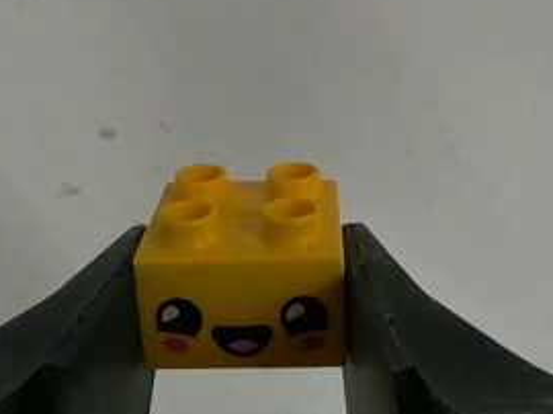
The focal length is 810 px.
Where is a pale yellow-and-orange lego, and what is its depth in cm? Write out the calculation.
Location: (240, 257)
Endpoints: (134, 268), (342, 263)
Size in pixels = √((342 − 134)² + (268 − 263)²) = 208 px
True size ≈ 3.2 cm
Distance from the camera = focal length × true size ÷ size in pixels = 810 × 3.2 ÷ 208 = 12.5 cm
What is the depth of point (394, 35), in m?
0.358
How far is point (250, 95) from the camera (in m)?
0.339
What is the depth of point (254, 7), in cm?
34.8
